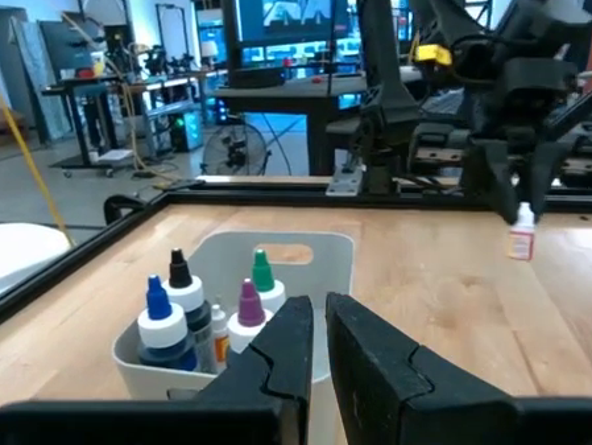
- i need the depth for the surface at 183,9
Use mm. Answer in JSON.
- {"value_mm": 4677}
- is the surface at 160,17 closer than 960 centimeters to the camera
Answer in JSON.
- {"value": true}
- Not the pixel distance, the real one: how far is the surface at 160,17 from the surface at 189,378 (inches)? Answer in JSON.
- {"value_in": 200.5}
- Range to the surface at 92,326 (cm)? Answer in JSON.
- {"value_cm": 40.9}
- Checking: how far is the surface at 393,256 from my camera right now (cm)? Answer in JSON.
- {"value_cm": 52.2}
